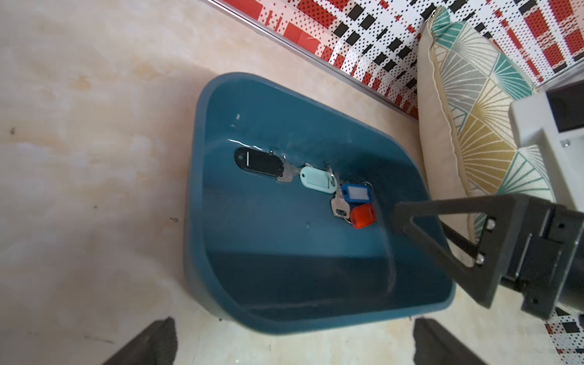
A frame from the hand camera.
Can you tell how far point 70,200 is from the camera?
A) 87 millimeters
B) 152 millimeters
B) 152 millimeters

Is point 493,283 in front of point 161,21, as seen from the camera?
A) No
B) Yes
B) Yes

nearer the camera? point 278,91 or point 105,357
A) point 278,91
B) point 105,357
B) point 105,357

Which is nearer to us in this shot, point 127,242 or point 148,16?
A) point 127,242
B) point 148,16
A) point 127,242

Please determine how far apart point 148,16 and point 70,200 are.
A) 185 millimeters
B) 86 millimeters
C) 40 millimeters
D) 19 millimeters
A) 185 millimeters

